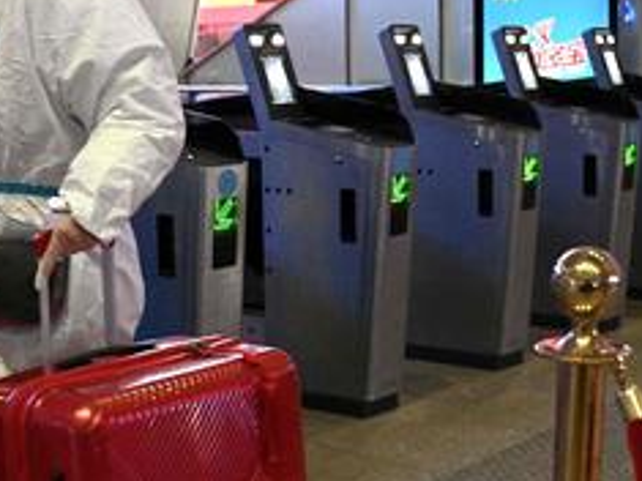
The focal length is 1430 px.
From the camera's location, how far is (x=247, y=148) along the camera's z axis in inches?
212

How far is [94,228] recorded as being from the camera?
7.85ft

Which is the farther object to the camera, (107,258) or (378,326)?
(378,326)

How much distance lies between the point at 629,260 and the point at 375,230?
2.33 metres

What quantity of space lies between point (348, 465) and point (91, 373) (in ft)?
7.41

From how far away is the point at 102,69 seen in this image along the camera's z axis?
99.0 inches

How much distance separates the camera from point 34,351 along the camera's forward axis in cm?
261

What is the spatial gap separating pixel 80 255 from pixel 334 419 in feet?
8.44

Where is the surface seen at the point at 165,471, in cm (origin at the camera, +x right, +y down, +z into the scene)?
(-24, 36, 221)

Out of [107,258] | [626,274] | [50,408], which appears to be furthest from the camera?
[626,274]

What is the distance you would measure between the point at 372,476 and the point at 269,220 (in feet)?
4.03

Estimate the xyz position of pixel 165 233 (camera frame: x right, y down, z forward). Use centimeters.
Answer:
(-50, -2, 462)

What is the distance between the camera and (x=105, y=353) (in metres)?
2.49

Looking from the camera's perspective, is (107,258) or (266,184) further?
(266,184)

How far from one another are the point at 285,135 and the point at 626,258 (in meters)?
2.22

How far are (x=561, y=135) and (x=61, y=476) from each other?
4.60 metres

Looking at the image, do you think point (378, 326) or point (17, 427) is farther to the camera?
point (378, 326)

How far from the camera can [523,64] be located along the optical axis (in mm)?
6767

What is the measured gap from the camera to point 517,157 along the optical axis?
5.60m

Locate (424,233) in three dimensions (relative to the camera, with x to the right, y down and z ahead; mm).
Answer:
(428, -29, 5906)

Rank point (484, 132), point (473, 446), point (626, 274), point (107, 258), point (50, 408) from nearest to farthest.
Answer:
point (50, 408), point (107, 258), point (473, 446), point (484, 132), point (626, 274)

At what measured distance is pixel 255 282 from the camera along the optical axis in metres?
5.79

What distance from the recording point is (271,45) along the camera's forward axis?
5.23 metres
